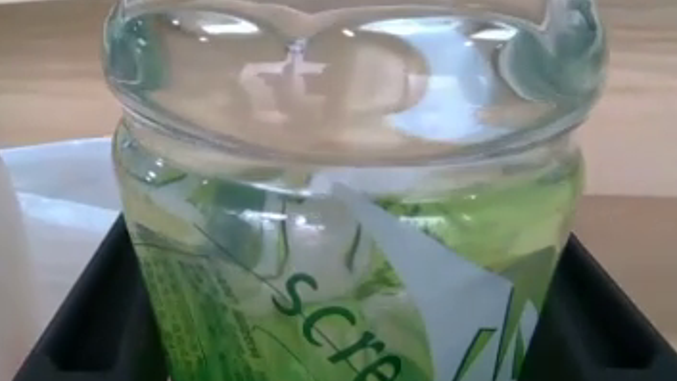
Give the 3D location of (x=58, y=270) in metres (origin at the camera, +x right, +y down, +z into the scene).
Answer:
(-0.105, 0.030, 0.228)

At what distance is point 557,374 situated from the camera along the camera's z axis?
8.8 cm

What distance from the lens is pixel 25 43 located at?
43.2cm

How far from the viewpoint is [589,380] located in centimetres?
8.0

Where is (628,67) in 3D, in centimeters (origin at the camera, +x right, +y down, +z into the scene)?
(16.5, -7.0, 37.9)

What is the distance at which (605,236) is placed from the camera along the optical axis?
0.38 metres

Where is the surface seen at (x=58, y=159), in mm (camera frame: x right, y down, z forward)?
(-108, -12, 235)

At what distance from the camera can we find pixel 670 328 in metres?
0.31

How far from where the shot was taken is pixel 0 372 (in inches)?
5.35

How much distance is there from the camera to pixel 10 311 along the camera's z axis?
137 mm

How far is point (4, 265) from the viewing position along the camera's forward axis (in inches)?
5.34

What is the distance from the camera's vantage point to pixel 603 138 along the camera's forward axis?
1.313 ft
